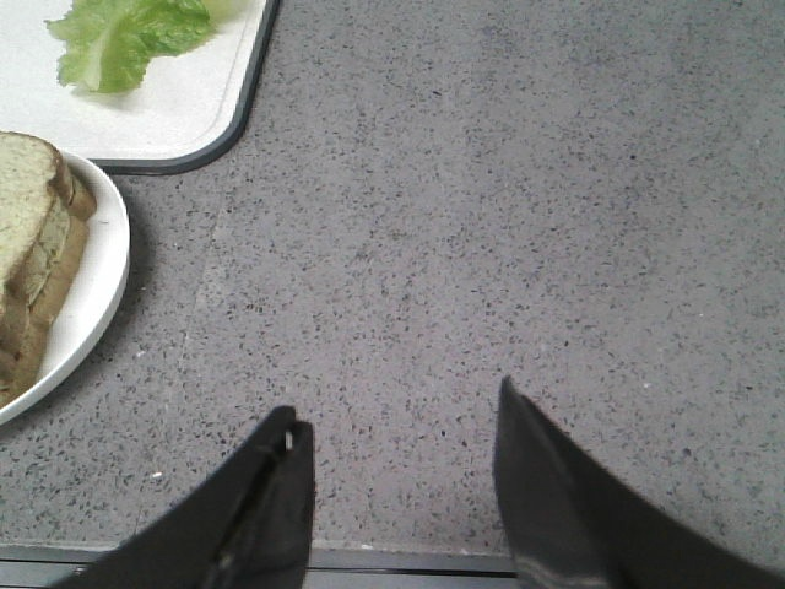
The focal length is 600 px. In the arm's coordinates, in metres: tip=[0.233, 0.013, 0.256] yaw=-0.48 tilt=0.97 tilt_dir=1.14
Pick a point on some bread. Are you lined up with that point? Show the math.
Bread: at (47, 205)
Spot straight below the gripper: (429, 577)
Error right in the image ≈ -0.178 m
Error up in the image ≈ 0.162 m
Image right, in the arm's axes = (cos(yaw), sin(yaw)) = (cos(-0.48), sin(-0.48)) = (0.887, -0.462)
Image up, in the arm's axes = (-sin(yaw), cos(yaw)) = (0.462, 0.887)
Move = error right · image right + error up · image up = -0.178 · (0.887, -0.462) + 0.162 · (0.462, 0.887) = (-0.083, 0.226) m
Target = tip + move = (0.233, 0.013) + (-0.083, 0.226) = (0.150, 0.239) m
Distance to move = √((-0.083)² + 0.226²) = 0.241 m
Lined up (within 0.02 m)? 0.241 ≥ 0.02, so no
